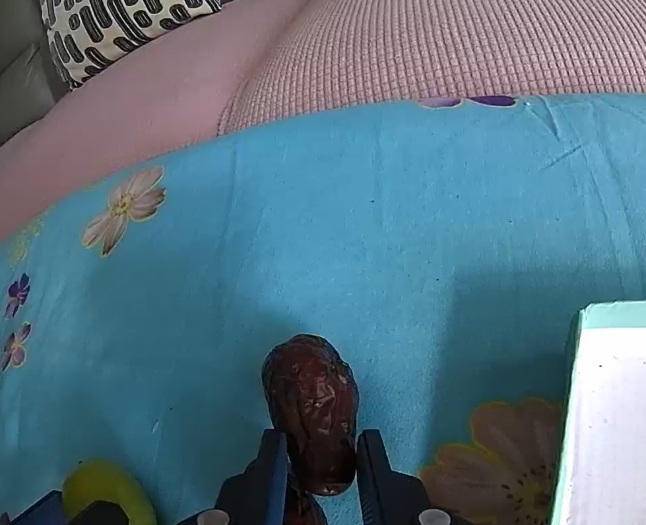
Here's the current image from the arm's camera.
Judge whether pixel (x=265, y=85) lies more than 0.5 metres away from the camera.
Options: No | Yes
No
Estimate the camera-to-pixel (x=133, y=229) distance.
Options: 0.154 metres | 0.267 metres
0.267 metres
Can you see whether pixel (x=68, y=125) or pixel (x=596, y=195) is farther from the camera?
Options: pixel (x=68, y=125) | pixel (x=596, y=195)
pixel (x=68, y=125)
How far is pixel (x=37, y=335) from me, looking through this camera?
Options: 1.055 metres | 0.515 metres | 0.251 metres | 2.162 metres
0.251 metres
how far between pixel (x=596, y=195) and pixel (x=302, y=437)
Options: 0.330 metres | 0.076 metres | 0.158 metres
0.158 metres
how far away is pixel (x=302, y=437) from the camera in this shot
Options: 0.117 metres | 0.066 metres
0.117 metres
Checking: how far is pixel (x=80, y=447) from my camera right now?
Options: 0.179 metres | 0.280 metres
0.179 metres
